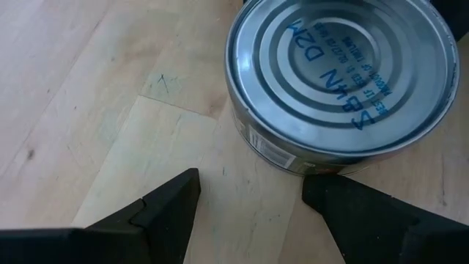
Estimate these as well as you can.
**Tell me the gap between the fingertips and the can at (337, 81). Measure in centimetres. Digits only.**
5.4

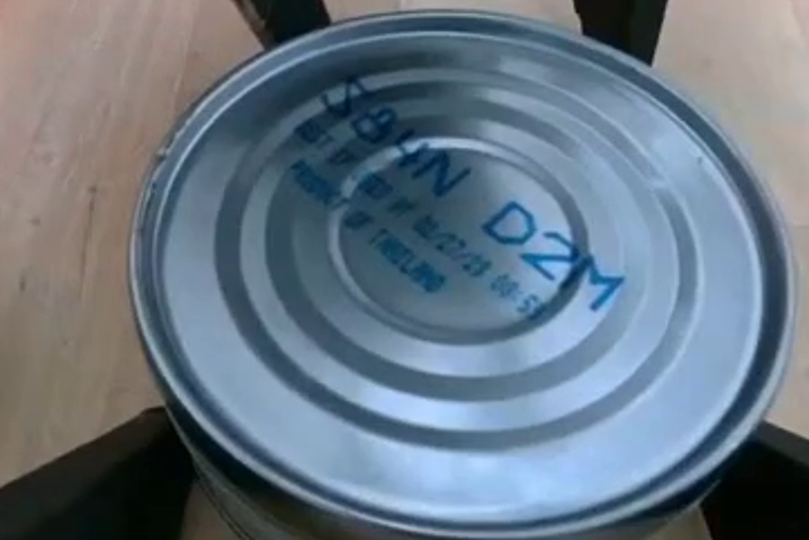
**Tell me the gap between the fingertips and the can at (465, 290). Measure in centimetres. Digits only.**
3.7

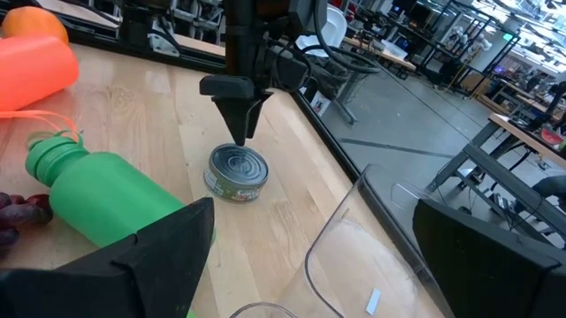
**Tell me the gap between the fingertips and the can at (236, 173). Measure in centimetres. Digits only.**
27.4

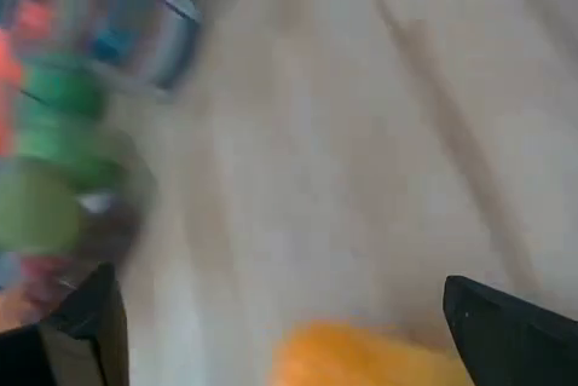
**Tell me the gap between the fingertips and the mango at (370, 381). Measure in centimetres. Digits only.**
5.4

